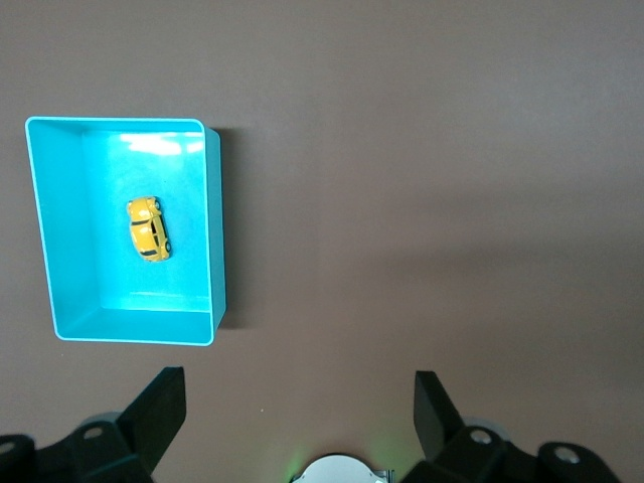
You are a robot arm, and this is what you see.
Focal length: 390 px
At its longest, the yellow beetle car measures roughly 103 millimetres.
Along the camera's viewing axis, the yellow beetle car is 607 millimetres out.
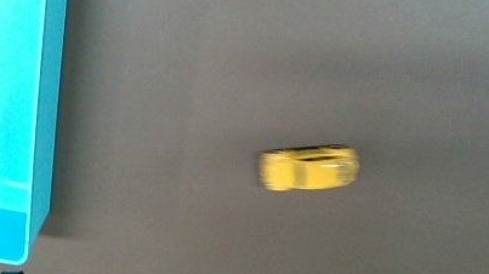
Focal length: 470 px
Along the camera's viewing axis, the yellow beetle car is 536 millimetres out.
